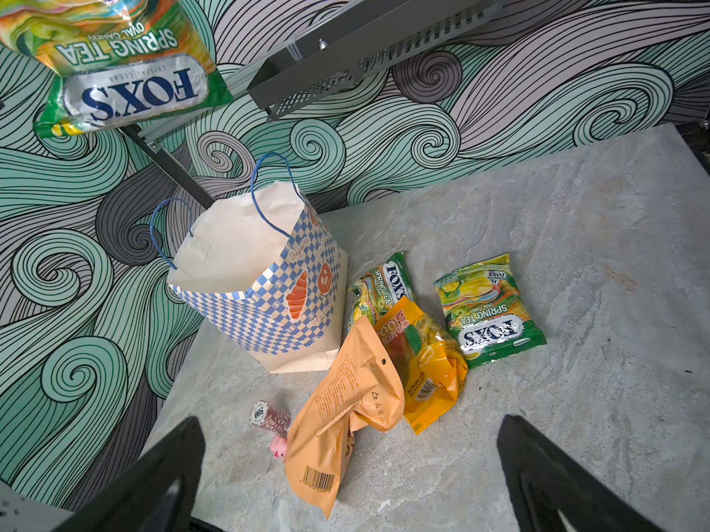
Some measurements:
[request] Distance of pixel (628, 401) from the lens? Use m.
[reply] It's about 0.376 m away.
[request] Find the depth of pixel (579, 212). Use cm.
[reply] Roughly 54.1 cm.
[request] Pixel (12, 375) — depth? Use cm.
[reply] Maybe 57.9 cm.
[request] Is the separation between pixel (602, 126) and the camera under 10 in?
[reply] no
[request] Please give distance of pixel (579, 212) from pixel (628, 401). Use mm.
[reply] The distance is about 304 mm.
